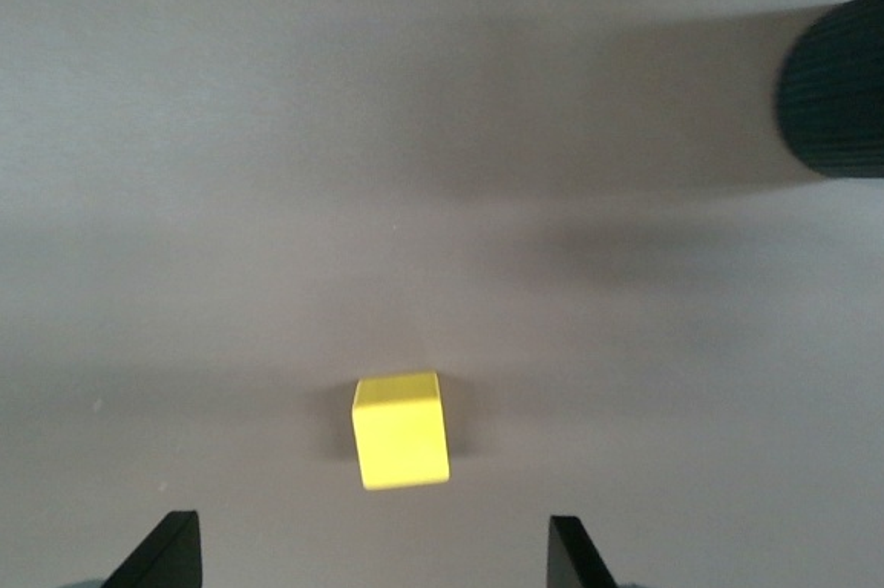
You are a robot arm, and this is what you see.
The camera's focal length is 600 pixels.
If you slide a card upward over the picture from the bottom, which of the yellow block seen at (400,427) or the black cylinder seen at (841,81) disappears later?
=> the black cylinder
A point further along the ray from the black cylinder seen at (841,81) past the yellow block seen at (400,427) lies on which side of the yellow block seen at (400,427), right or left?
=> left
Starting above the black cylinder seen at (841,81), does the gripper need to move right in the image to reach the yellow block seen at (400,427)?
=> no
